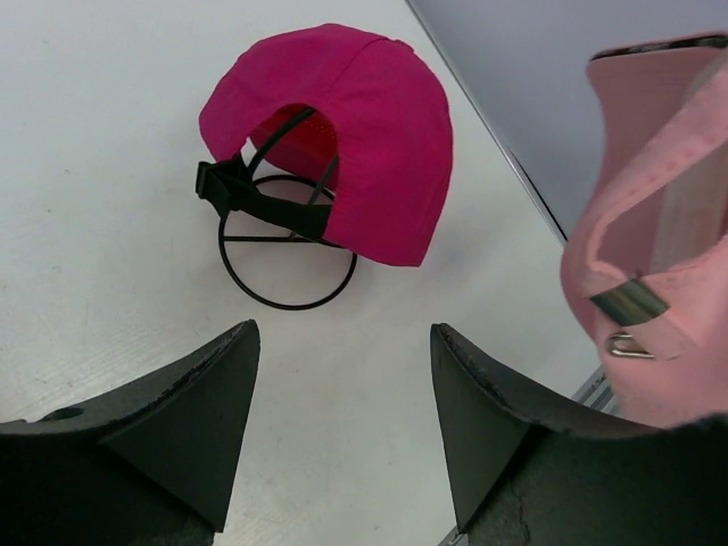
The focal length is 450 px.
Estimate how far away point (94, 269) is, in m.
0.381
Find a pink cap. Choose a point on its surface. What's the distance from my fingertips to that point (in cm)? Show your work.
Where the fingertips would meet: at (346, 329), depth ≈ 14.9 cm
Pink cap: at (378, 99), depth ≈ 23.0 cm
Ahead = object depth - fingertip depth = 23.0 - 14.9 = 8.1 cm
Right of the fingertips ≈ 1.4 cm
Down from the fingertips ≈ -10.9 cm
Total distance = sqrt(ahead^2 + right^2 + down^2) = sqrt(8.1^2 + 1.4^2 + (-10.9)^2) = 13.7 cm
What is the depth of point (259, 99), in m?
0.252
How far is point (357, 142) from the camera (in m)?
0.232
